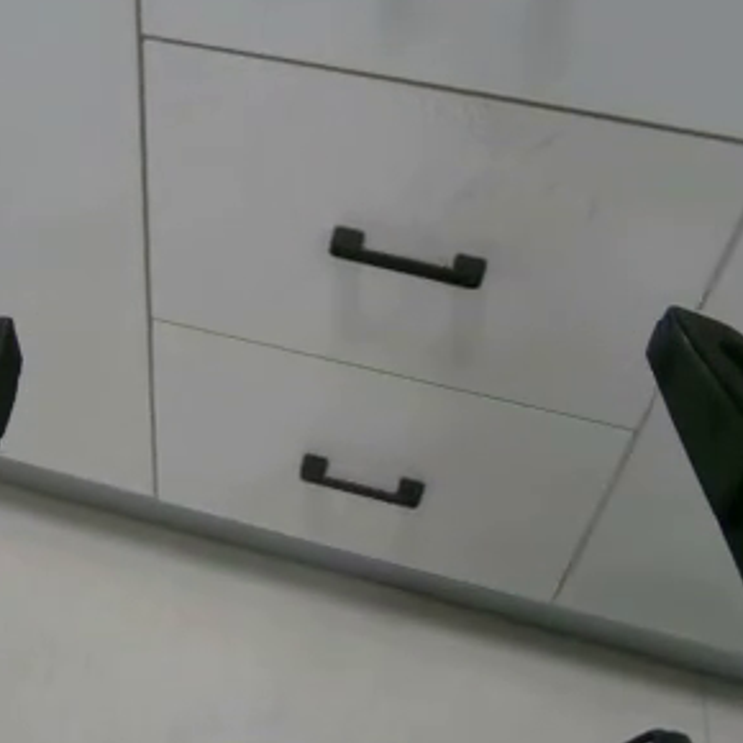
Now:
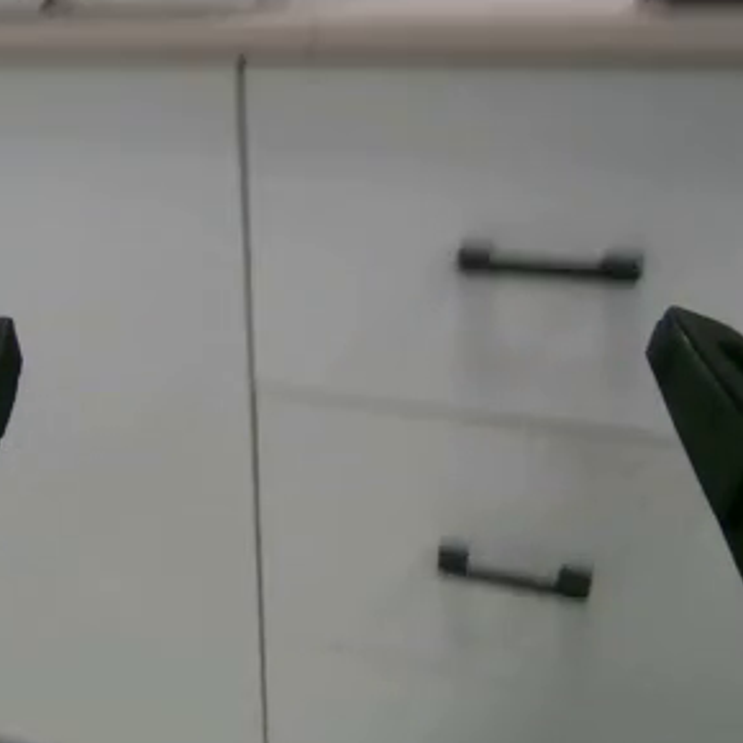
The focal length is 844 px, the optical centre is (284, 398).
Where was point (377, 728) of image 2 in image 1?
[268, 414]
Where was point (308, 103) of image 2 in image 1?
out of view
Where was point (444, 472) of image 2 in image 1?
[345, 136]
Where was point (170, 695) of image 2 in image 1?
[64, 378]
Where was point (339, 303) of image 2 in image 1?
out of view
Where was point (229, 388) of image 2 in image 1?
[112, 26]
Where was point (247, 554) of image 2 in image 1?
[137, 227]
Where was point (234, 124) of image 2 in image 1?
out of view
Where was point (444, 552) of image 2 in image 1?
[341, 227]
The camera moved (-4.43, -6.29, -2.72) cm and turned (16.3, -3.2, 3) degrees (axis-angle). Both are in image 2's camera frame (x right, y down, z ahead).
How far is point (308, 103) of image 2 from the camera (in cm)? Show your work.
In image 1: out of view, so can't triangulate
Estimated depth ~ 49.5 cm
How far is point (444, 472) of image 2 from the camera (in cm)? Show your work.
In image 1: (345, 136)
Lens distortion: small
Without the rotation = (345, 136) rotated by (-16.3, 3.2, -3) degrees = (382, 379)
Disparity in y = 379 - 472 = -93 px
Pixels from centre = 379 - 398 = -19 px
Depth = (focal length * move down - pixels from centre * move ahead) / disparity = (844 * (-6.29) - (-19) * (-2.72)) / (-93) = (-5308.76 - 51.68) / (-93) = -5360.44 / (-93) = 57.6 cm
